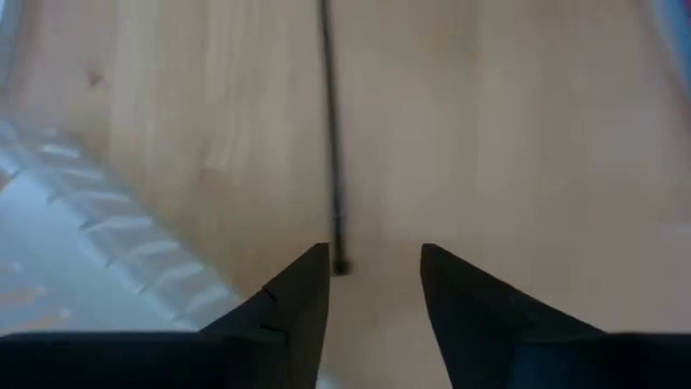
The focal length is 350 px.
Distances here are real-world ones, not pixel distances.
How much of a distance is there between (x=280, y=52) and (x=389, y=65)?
50 mm

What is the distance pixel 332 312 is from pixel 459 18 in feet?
0.474

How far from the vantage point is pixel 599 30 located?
16.0 centimetres

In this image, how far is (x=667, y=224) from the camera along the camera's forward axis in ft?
0.507

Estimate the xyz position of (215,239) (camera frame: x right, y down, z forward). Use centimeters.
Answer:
(-5.8, 1.8, 15.3)

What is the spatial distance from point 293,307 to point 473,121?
0.411 ft

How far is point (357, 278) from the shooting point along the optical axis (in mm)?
152

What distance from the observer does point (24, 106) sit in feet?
0.510

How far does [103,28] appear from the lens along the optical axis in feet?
0.519

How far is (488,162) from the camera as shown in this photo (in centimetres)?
15.6

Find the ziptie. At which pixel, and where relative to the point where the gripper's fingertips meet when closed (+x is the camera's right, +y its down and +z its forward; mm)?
[332, 129], offset (-17, -49, 47)

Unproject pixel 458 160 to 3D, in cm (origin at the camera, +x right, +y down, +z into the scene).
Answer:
(4.9, -1.6, 15.6)

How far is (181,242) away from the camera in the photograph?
0.152 meters

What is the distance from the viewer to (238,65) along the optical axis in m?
0.158

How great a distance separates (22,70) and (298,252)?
150mm
